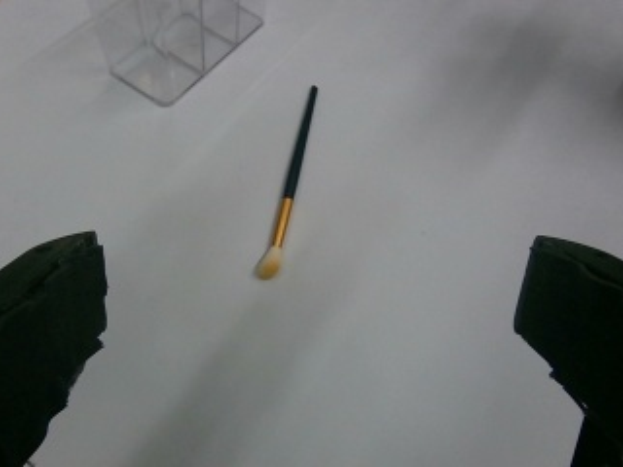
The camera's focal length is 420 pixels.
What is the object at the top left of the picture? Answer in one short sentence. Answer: It is a clear plastic container with compartments.
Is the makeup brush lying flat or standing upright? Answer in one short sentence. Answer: The brush is lying flat on the white surface.
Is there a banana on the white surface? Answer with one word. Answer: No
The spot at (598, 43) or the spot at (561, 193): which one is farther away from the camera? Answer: spot at (598, 43)
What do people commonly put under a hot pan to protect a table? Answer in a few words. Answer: A trivet or heat mat
